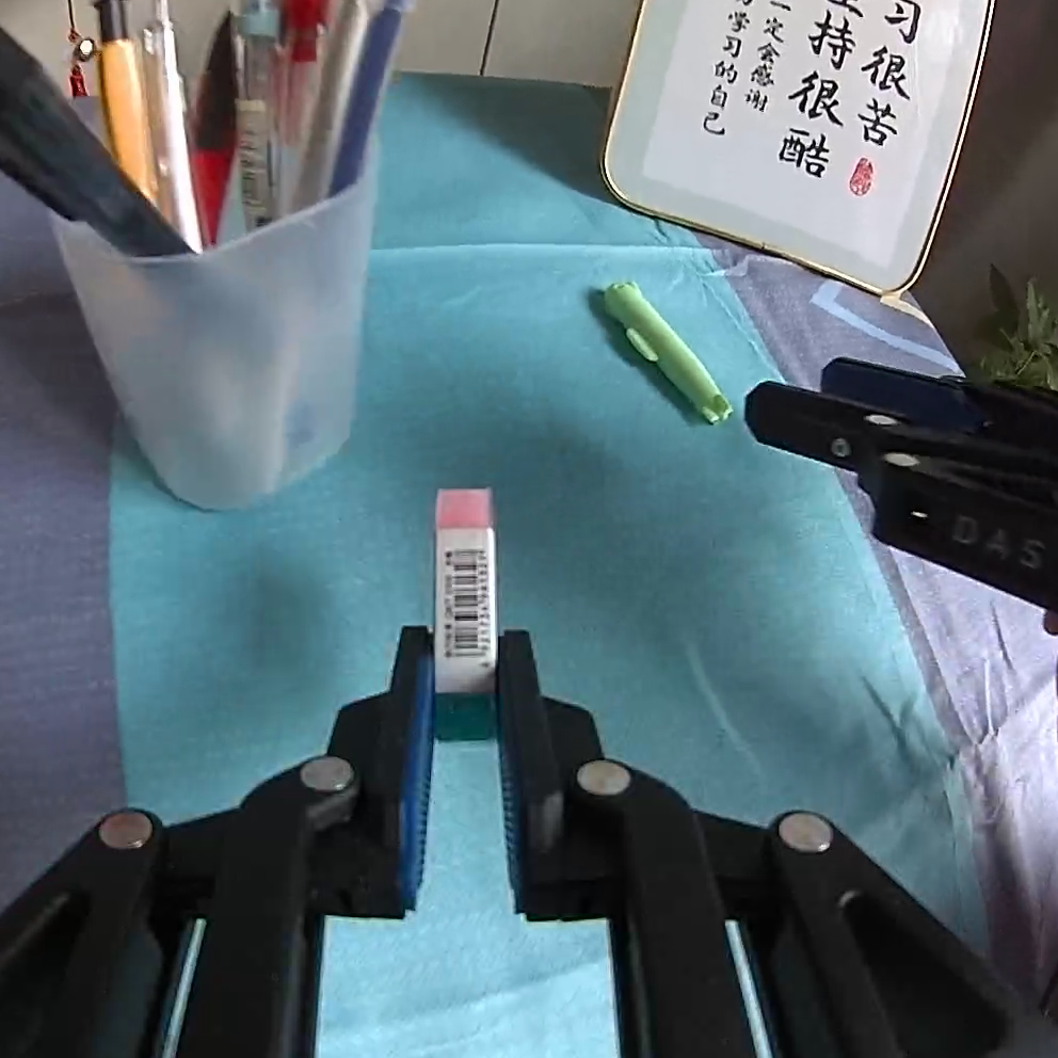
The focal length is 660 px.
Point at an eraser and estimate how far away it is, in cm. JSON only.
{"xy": [466, 590], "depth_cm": 11.9}
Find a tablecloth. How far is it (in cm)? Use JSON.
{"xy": [576, 471], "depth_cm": 20.7}
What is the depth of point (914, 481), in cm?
11.3
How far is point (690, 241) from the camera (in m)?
0.285
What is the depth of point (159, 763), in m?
0.140
